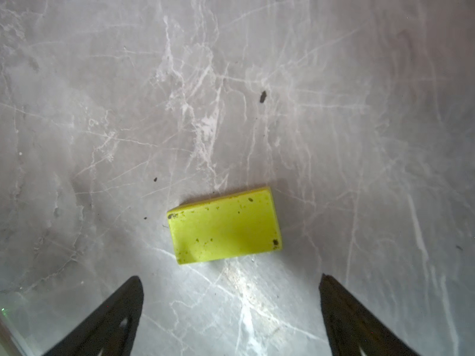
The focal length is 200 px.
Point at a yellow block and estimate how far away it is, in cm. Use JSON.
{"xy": [228, 226], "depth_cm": 10.8}
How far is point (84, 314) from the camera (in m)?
0.152
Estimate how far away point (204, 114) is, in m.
0.122
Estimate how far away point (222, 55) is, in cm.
11.7
